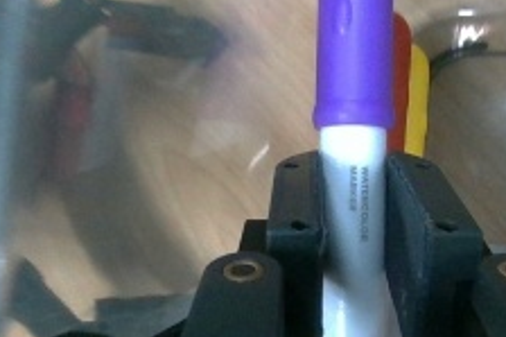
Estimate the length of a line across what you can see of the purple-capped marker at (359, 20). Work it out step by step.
Physical size: about 1.6 cm
Edge pixels: (319, 20), (394, 20)
Apparent size = 394 - 319 = 75 px
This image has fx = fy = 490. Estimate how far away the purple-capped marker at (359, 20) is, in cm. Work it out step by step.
Distance from the camera = focal length * physical size / apparent size = 490 * 1.6 / 75 = 10.5 cm
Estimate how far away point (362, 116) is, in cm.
9.8
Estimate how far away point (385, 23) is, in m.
0.10
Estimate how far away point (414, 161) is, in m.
0.10
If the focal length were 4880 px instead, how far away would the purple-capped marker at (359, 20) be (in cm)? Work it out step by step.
Distance from the camera = focal length * physical size / apparent size = 4880 * 1.6 / 75 = 104.1 cm
